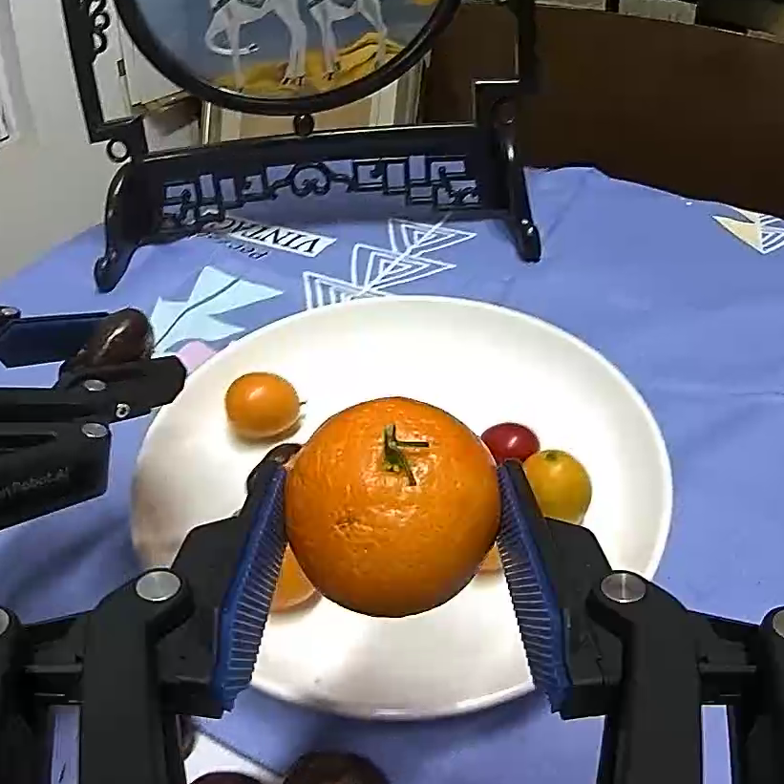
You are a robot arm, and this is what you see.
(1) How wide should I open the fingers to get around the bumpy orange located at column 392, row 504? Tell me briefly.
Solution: roughly 1.6 inches
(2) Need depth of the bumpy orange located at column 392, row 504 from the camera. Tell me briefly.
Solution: Looks like 3.8 inches.
